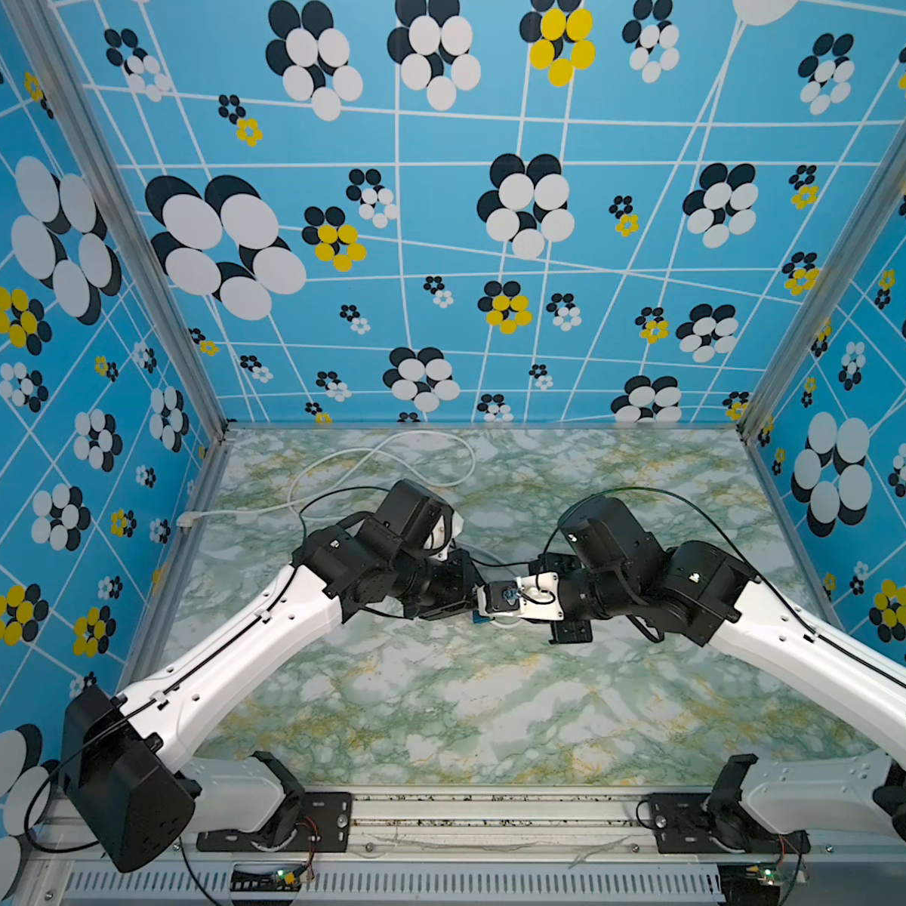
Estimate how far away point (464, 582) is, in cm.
63.6
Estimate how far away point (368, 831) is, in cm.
75.2
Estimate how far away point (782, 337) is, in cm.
108.6
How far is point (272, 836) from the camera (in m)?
0.662
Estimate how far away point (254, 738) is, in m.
0.825
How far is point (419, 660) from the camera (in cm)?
90.2
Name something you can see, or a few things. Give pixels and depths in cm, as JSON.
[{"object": "white power strip cord", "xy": [185, 520], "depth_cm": 108.5}]
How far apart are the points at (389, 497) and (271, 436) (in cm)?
71.6
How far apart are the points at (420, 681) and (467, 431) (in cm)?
55.3
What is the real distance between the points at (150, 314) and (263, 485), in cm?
37.3
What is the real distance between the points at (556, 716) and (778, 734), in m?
0.328
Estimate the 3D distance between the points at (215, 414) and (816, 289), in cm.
120.7
